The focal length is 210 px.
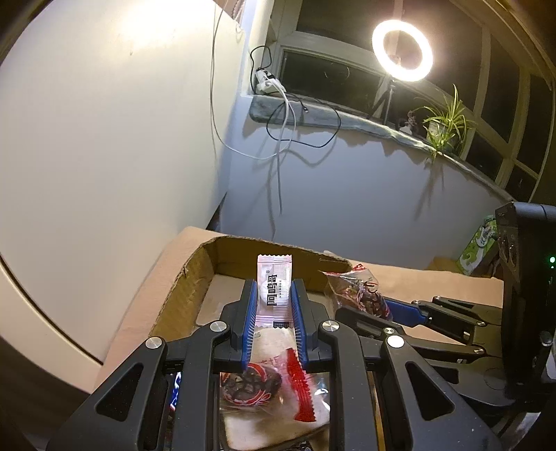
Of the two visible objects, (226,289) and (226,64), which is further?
(226,64)

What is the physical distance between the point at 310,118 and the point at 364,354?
59.7cm

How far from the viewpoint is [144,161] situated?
0.681 ft

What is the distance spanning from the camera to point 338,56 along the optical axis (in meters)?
0.913

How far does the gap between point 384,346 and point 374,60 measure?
4.820 feet

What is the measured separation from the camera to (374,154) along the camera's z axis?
58.2 centimetres

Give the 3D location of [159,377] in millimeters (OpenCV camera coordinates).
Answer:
(-40, 51, 53)

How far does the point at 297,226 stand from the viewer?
754 millimetres

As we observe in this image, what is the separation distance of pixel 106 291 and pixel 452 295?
52.5cm

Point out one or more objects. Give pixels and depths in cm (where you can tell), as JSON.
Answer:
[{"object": "open cardboard box", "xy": [195, 274], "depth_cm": 20.6}, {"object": "green carton", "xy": [481, 246]}, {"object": "red-printed clear bag", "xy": [250, 385]}, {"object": "ring light", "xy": [402, 50]}, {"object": "slim white snack stick pack", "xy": [274, 288], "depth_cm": 12.7}]

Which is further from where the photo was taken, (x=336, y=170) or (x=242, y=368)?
(x=336, y=170)

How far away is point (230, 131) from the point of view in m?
0.553

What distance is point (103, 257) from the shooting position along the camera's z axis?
0.159 metres

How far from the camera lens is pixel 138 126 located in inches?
6.88

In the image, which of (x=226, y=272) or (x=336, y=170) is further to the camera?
(x=336, y=170)

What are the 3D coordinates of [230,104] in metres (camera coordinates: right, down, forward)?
(-0.113, -0.328, 0.479)

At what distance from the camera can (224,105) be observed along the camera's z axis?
1.433ft

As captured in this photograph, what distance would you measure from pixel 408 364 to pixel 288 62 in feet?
4.678
